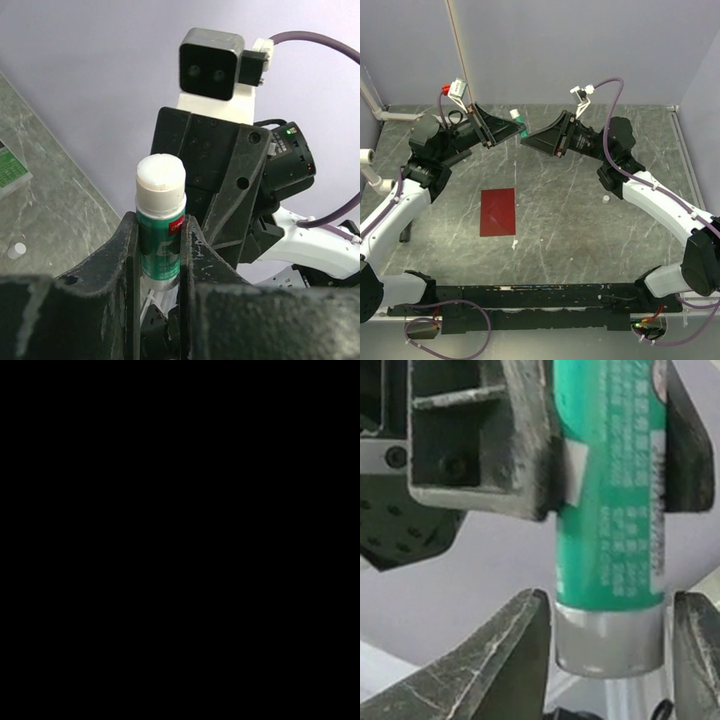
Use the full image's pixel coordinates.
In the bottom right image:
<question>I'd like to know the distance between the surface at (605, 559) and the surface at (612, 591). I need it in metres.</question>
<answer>0.006m</answer>
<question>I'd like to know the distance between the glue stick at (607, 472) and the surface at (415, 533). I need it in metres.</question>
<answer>0.218m</answer>
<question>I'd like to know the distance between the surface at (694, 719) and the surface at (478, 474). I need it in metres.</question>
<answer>0.106m</answer>
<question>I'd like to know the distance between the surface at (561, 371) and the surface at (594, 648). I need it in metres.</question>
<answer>0.047m</answer>
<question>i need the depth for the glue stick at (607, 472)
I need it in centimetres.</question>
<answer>12.6cm</answer>
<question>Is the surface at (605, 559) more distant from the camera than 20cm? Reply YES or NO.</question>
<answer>NO</answer>
